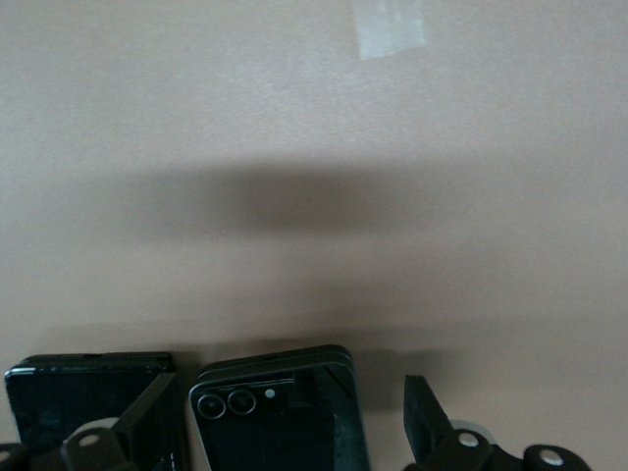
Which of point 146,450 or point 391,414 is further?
point 391,414

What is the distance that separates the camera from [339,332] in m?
0.169

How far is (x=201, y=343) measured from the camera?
171 mm

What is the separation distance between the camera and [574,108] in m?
0.144

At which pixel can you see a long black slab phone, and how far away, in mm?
(93, 402), 167 mm

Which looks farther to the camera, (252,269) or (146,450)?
(252,269)

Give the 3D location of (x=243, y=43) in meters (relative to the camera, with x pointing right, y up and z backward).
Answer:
(-0.027, 0.072, -0.139)

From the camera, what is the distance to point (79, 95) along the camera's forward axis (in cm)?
14.4

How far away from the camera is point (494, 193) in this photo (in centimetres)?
15.2

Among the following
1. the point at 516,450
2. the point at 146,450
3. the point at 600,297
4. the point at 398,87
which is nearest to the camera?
the point at 146,450

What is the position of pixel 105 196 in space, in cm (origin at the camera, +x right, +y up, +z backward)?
(-8.6, 1.8, -15.4)

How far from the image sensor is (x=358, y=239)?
158mm

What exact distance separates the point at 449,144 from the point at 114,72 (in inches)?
5.15

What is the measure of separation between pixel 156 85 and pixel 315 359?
0.124m

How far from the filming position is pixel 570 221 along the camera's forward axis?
15.5 cm

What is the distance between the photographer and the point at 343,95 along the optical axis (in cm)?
14.3

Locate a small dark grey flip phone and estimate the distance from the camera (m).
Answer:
(280, 417), 0.159 m

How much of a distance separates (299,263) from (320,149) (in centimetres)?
4.7

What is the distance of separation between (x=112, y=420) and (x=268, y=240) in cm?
10.5
